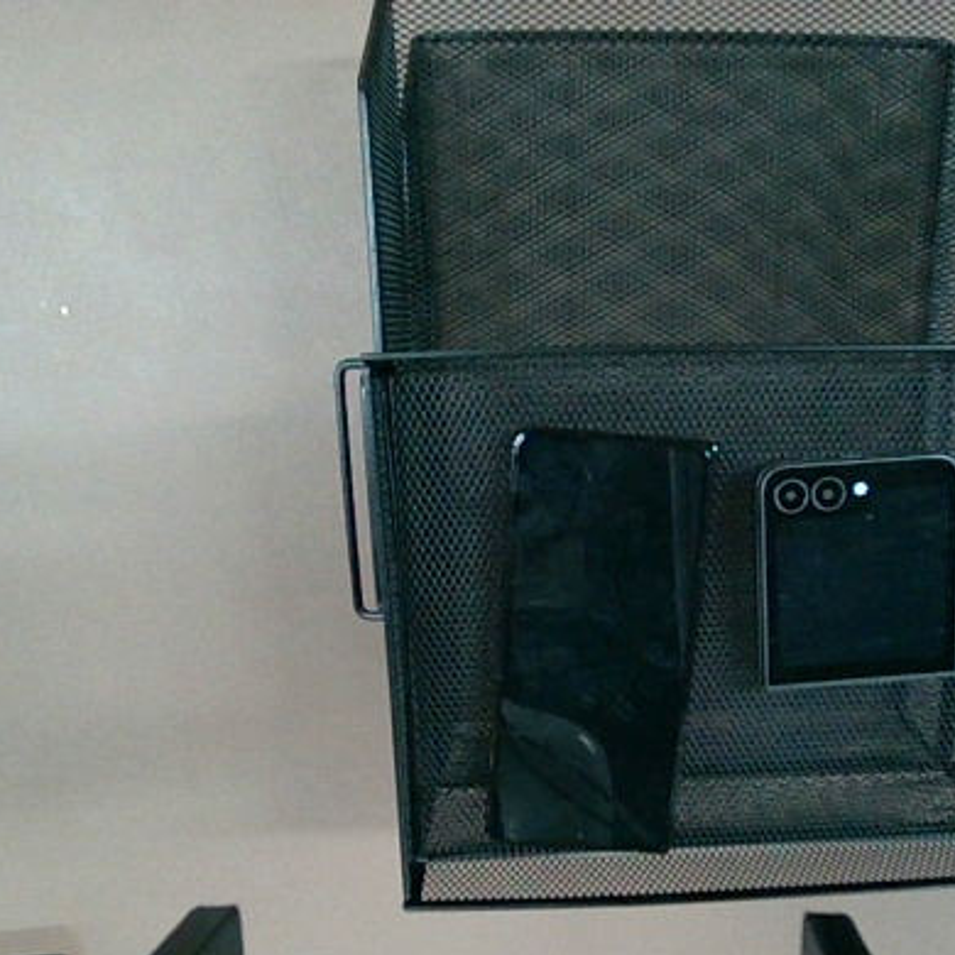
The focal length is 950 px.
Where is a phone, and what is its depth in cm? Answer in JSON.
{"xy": [606, 508], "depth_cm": 32.7}
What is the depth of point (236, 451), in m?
0.452
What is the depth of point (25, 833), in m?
0.495
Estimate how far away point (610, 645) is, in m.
0.338
